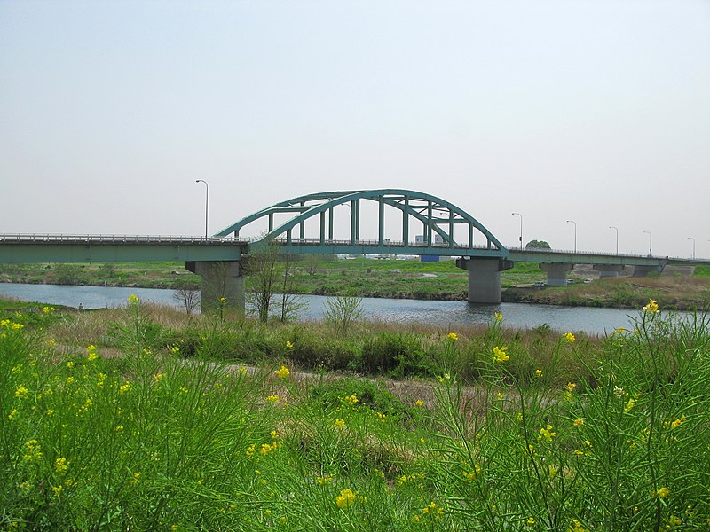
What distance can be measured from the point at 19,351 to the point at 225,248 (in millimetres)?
38412

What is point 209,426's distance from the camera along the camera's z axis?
105 inches

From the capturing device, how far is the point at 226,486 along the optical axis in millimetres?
2623

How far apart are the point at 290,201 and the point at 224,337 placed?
60336 mm

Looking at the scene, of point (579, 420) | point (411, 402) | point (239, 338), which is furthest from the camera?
point (239, 338)

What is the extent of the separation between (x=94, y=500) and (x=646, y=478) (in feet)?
8.01

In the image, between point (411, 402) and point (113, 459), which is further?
point (411, 402)

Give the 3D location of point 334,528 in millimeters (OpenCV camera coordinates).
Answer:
(-83, 1047, 2178)

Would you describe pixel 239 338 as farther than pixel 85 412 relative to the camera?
Yes

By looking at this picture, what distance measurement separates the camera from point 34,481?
2713 mm

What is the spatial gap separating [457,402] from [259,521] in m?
1.04

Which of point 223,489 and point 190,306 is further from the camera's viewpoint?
point 190,306

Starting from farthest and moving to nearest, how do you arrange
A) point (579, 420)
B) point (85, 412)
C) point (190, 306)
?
point (190, 306) > point (85, 412) > point (579, 420)

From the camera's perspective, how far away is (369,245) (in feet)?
182

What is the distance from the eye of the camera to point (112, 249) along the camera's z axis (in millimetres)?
34344

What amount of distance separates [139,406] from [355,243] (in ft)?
174

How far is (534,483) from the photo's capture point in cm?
209

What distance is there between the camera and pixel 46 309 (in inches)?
202

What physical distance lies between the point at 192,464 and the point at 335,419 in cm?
182

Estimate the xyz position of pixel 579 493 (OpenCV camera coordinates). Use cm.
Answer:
(89, 90, 217)

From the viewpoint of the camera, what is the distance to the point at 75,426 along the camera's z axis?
279 centimetres

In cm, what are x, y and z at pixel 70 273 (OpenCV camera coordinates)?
(-3789, 100, 7288)

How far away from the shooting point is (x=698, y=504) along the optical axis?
6.42 ft
